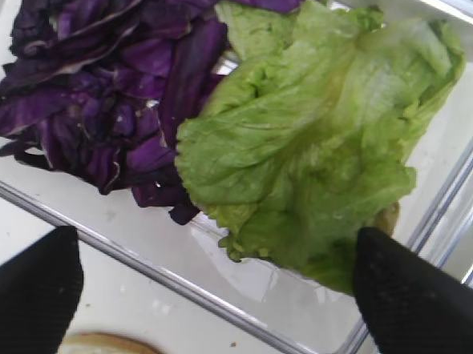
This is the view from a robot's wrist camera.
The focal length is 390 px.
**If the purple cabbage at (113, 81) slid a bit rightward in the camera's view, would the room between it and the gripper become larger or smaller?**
smaller

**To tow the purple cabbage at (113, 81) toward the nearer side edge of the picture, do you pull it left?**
yes

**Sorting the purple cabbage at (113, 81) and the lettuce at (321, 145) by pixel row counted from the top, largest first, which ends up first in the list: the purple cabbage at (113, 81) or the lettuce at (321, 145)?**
the lettuce

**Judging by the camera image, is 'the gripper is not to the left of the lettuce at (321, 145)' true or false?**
false

